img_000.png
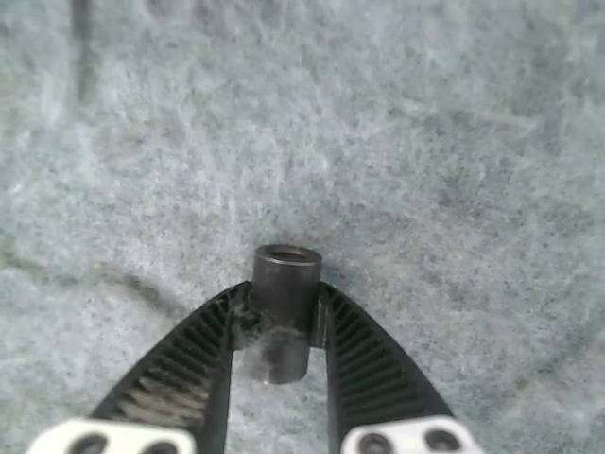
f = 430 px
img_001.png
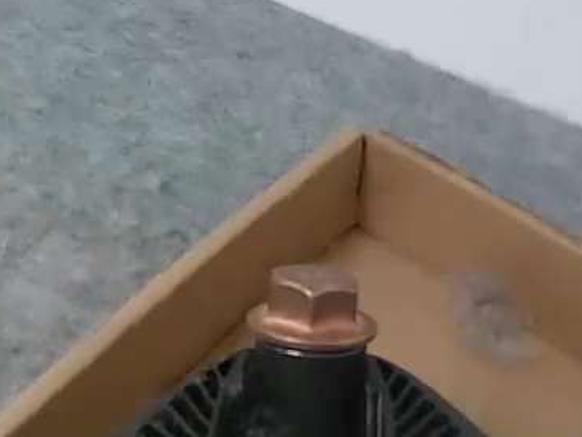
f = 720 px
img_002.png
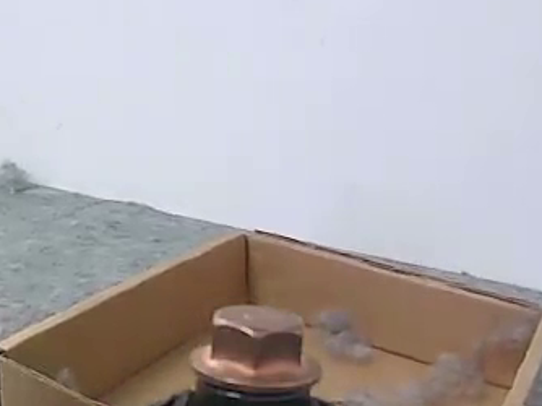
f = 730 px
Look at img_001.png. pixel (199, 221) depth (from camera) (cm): 28.2
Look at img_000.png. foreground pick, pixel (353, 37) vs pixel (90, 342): pixel (353, 37)
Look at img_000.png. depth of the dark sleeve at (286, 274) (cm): 11.0
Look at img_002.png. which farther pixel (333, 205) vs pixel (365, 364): pixel (333, 205)
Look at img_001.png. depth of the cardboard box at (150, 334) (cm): 21.3
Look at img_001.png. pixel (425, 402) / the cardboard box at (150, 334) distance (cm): 12.1
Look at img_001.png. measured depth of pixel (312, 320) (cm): 11.7
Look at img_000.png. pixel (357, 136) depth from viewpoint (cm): 11.9
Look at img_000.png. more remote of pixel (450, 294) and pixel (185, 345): pixel (450, 294)
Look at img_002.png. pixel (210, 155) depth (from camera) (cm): 49.5
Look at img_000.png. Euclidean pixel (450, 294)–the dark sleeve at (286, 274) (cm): 5.4
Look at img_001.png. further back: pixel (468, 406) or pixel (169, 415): pixel (468, 406)
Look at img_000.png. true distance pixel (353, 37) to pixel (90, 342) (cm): 11.8
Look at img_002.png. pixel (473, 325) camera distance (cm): 31.9
